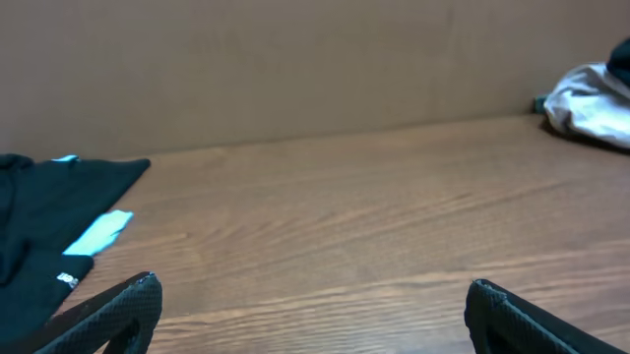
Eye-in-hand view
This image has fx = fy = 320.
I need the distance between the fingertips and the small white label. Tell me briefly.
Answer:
34.3 cm.
